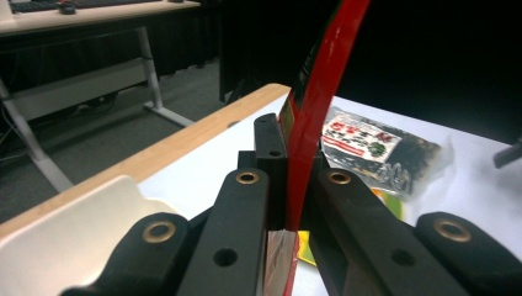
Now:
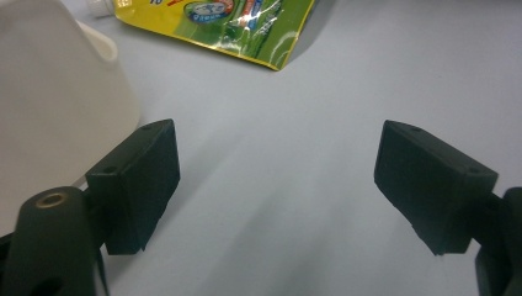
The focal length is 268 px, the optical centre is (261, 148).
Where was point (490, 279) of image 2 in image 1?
on the gripper
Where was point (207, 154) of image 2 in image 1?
out of view
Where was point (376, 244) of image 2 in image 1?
out of view
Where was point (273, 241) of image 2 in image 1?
out of view
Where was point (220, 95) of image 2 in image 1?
out of view
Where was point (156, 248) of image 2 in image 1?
out of view
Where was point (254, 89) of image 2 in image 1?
out of view
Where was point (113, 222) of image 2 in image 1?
on the gripper
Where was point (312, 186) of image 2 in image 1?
out of view
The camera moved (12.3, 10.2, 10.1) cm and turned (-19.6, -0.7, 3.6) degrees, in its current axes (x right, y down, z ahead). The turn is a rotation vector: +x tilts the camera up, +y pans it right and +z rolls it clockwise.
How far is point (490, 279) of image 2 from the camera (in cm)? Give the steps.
In image 1: it moves with the camera, so can't triangulate
Depth by eye ≈ 6.2 cm
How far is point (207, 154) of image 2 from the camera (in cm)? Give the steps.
In image 1: out of view, so can't triangulate
Depth by eye ≈ 15.8 cm
